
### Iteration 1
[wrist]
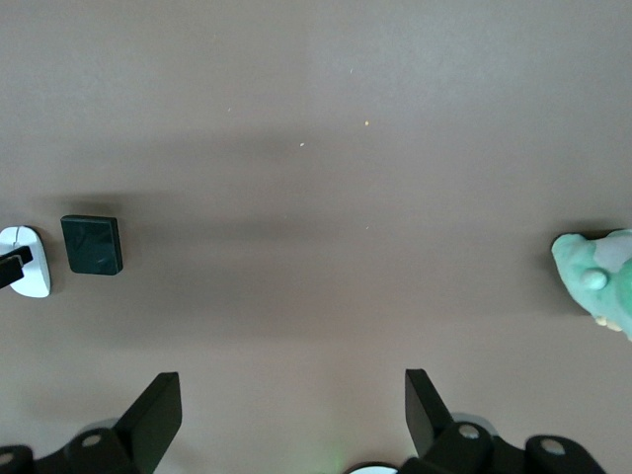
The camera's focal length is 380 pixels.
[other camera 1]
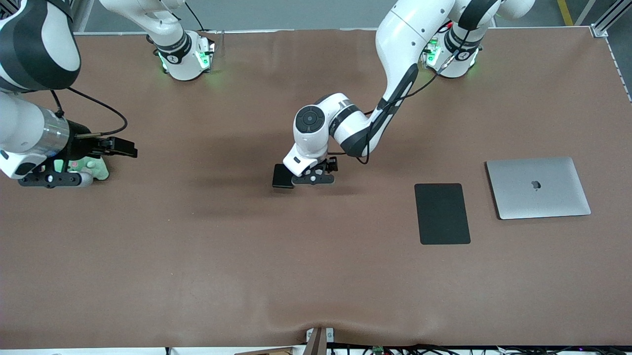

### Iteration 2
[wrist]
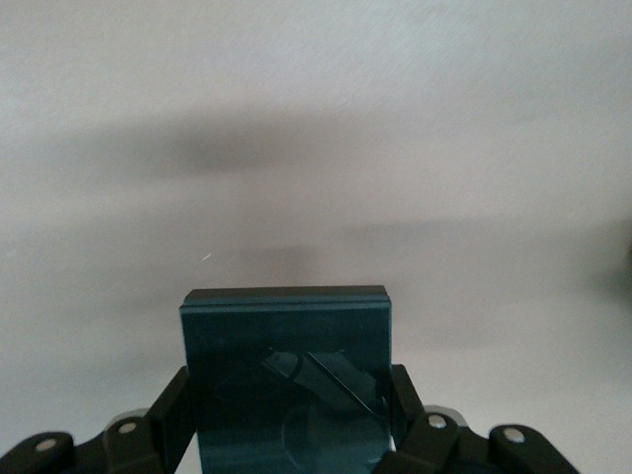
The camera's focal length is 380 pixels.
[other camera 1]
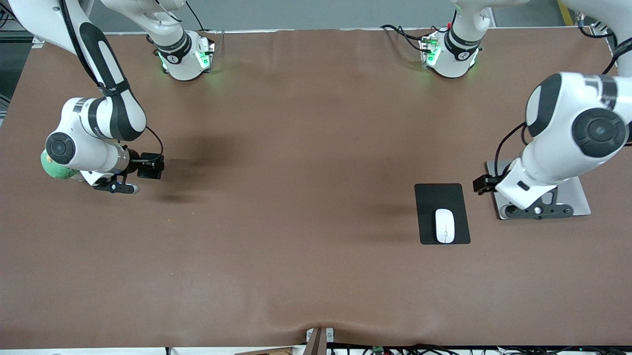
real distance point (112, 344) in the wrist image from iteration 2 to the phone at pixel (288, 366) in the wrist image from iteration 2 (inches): 6
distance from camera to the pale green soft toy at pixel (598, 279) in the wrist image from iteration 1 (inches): 16
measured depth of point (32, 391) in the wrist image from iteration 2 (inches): 10
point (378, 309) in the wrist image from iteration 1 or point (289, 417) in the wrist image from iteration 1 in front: point (378, 309) in the wrist image from iteration 1
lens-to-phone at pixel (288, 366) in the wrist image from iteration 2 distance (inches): 5
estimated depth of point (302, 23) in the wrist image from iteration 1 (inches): 17
